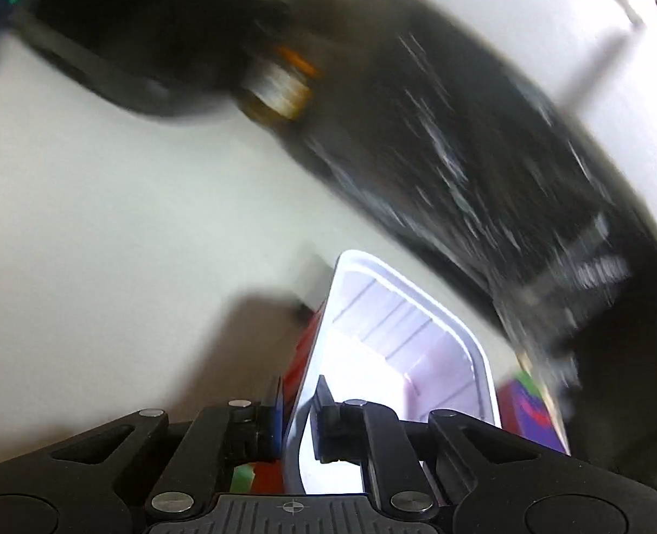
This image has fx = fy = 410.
How far is point (72, 151) from me, looking through this camera?
1. 10.6 inches 2. 15.2 inches
1.
Between point (84, 138) and point (466, 124), which is further from where the shot was taken?
1. point (84, 138) 2. point (466, 124)
2.
What's the distance between point (72, 151) and point (34, 21)?
1. 33.8 inches 2. 22.1 inches 3. 9.4 inches 4. 14.4 inches
3.
What is the distance between the camera and point (407, 14)?
1. 10.0 inches 2. 16.1 inches 3. 25.9 inches
2.
For this image, determine the depth of point (352, 89).
1. 39.6 inches 2. 18.3 inches
2.
How much distance separates the camera from point (34, 21)?
1. 12.2 inches 2. 2.7 inches 3. 7.4 inches 4. 4.5 inches
1.
Give the depth of point (226, 278) relative to the camera.
1. 6.2 inches 2. 19.7 inches 3. 11.1 inches 4. 35.0 inches
3.
